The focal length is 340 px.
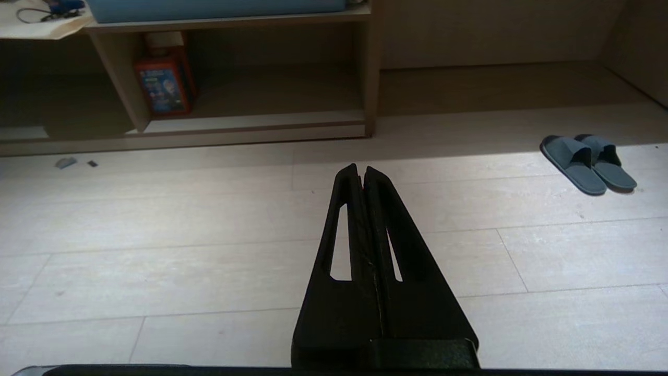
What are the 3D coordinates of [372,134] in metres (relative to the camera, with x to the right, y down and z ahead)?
(0.132, -0.194, 1.235)

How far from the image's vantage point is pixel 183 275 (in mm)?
841

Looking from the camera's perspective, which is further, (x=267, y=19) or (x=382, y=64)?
(x=382, y=64)

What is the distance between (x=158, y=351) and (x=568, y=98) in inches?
65.43

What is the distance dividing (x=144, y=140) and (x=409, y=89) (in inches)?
41.87

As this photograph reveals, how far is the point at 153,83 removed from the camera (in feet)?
3.78

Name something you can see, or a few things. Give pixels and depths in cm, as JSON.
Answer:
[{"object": "slippers", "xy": [586, 161], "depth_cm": 107.3}]

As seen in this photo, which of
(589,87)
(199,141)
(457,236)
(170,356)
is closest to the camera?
(170,356)

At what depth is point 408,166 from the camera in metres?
1.12

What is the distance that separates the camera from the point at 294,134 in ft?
3.96

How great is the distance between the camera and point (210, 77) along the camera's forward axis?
1.43 metres

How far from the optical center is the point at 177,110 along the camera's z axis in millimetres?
1226

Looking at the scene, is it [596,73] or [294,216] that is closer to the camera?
[294,216]

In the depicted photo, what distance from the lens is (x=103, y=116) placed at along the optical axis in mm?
1238

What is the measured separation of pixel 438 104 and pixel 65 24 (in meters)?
1.25

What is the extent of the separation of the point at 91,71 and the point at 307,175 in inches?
46.01

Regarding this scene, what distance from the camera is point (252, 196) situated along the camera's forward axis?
1.04 metres

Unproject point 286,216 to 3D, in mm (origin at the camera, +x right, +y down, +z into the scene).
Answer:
(-143, 82, 977)
